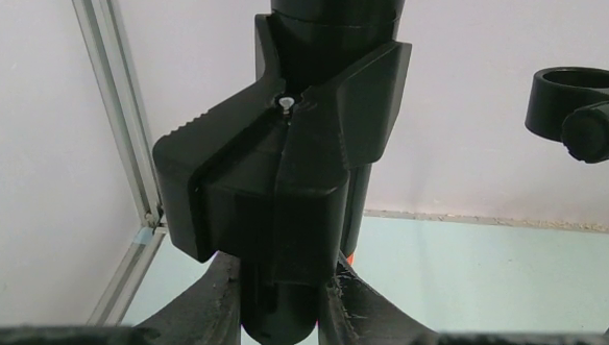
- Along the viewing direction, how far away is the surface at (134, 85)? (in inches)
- Estimated at 19.4 in.
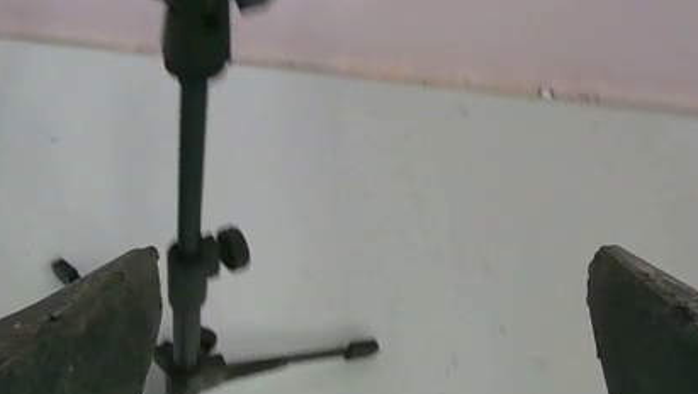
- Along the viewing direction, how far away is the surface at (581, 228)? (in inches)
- Estimated at 23.2 in.
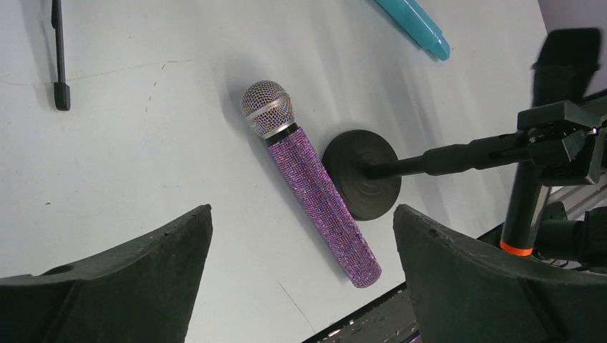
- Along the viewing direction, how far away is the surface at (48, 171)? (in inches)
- Estimated at 9.6 in.
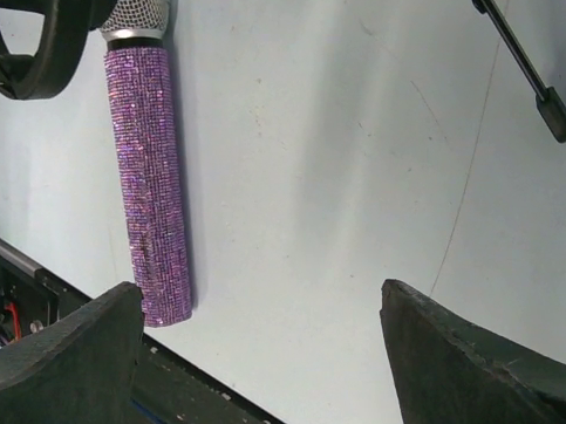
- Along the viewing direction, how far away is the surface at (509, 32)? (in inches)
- Estimated at 8.2 in.
